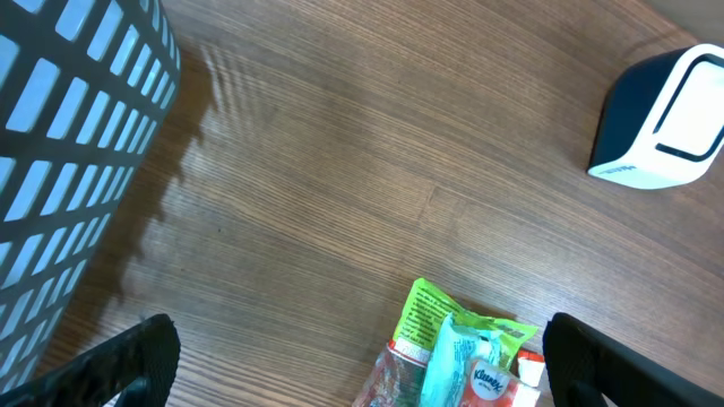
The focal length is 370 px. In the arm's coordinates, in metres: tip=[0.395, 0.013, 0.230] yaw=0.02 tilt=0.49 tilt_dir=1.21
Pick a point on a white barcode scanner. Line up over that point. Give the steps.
White barcode scanner: pixel (657, 147)
Where the gripper would land: (309, 239)
Gap right in the image ≈ 0.309 m
Gap up in the image ≈ 0.087 m
Image right, in the arm's axes = (cos(yaw), sin(yaw)) = (cos(0.02), sin(0.02)) = (1.000, 0.020)
Image up, in the arm's axes = (-sin(yaw), cos(yaw)) = (-0.020, 1.000)
Move = gap right × image right + gap up × image up = 0.309 × (1.000, 0.020) + 0.087 × (-0.020, 1.000) = (0.307, 0.093) m
New position = tip + move = (0.395, 0.013) + (0.307, 0.093) = (0.702, 0.106) m
Distance to move = √(0.307² + 0.093²) = 0.321 m
Lined up before moving (within 0.02 m)? 0.321 ≥ 0.02, so no
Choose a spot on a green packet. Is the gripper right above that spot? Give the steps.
Green packet: pixel (431, 304)
Where the gripper would land: (309, 239)
Gap right in the image ≈ 0.111 m
Gap up in the image ≈ -0.058 m
Image right, in the arm's axes = (cos(yaw), sin(yaw)) = (cos(0.02), sin(0.02)) = (1.000, 0.020)
Image up, in the arm's axes = (-sin(yaw), cos(yaw)) = (-0.020, 1.000)
Move = gap right × image right + gap up × image up = 0.111 × (1.000, 0.020) + (-0.058) × (-0.020, 1.000) = (0.112, -0.056) m
New position = tip + move = (0.395, 0.013) + (0.112, -0.056) = (0.507, -0.043) m
Distance to move = √(0.112² + (-0.056)²) = 0.125 m
Lined up (within 0.02 m)? 0.125 ≥ 0.02, so no
